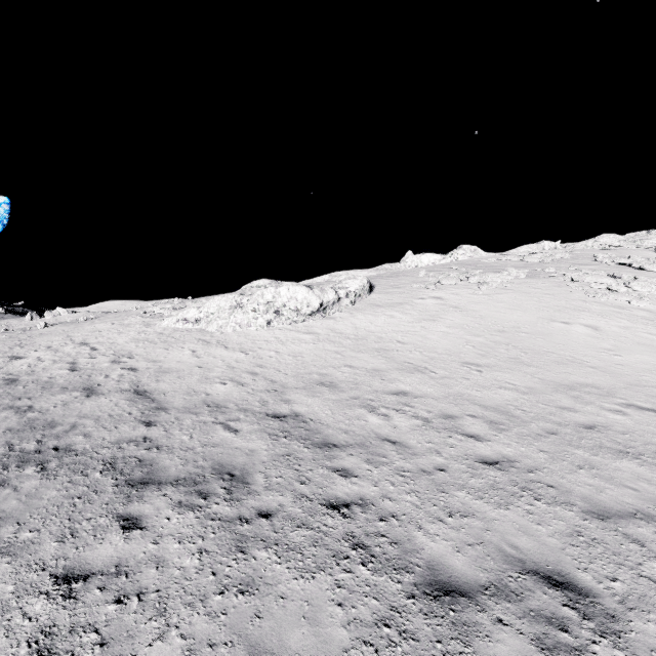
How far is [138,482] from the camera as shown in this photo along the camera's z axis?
6.77 metres

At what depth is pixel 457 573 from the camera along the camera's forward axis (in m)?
5.01

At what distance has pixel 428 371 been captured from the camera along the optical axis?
13609 millimetres

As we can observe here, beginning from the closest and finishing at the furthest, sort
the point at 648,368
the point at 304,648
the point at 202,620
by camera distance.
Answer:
the point at 304,648 → the point at 202,620 → the point at 648,368

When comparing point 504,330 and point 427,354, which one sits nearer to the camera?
point 427,354

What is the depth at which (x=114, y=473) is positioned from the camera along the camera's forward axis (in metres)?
7.07

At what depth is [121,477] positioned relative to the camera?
6.93 metres

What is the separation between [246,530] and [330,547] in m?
1.46

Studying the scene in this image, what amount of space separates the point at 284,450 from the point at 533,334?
49.6 feet

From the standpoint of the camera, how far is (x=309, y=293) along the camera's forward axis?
817 inches

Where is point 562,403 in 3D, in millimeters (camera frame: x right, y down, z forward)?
(7938, 2553, 11117)

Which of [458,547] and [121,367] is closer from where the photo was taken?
[458,547]

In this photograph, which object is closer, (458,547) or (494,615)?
(494,615)

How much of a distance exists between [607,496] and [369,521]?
528 cm

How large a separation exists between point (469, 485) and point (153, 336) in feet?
65.5

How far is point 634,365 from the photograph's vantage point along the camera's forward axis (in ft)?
45.5

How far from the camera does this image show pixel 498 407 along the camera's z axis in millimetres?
10781

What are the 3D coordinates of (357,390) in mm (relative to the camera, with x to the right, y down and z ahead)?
(1074, 2281, 12062)

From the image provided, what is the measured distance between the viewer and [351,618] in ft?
13.9

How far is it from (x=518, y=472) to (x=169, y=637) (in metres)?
7.39

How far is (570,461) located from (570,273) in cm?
2307

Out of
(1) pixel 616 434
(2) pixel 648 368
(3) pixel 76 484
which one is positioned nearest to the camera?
(3) pixel 76 484

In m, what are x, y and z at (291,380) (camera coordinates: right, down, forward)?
(-1.44, 2.09, 12.98)
